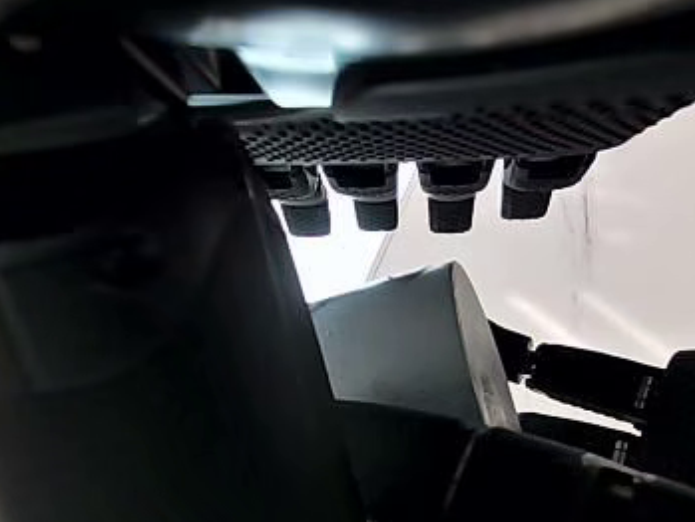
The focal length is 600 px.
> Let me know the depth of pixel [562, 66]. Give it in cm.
about 5.4 centimetres
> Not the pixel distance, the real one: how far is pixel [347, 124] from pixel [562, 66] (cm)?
about 2.7 centimetres
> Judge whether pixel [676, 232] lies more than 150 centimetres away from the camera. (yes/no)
no
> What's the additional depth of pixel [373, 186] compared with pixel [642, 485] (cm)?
about 4.8 centimetres
